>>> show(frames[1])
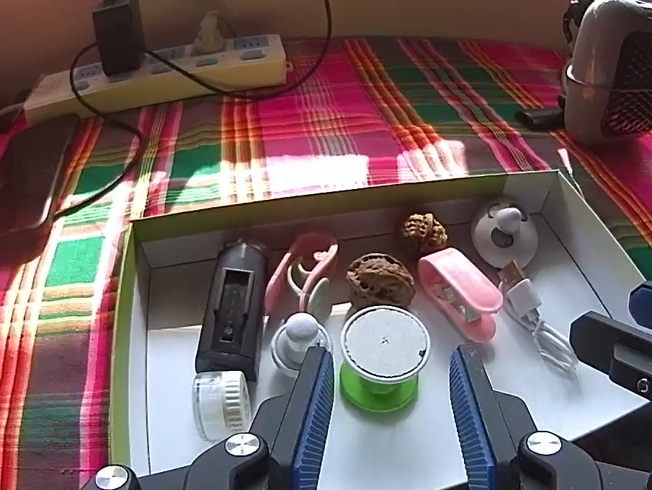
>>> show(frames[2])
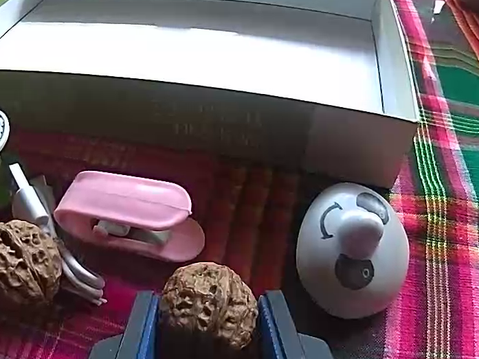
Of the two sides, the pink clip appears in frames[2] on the left.
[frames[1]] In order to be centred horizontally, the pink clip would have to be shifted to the left.
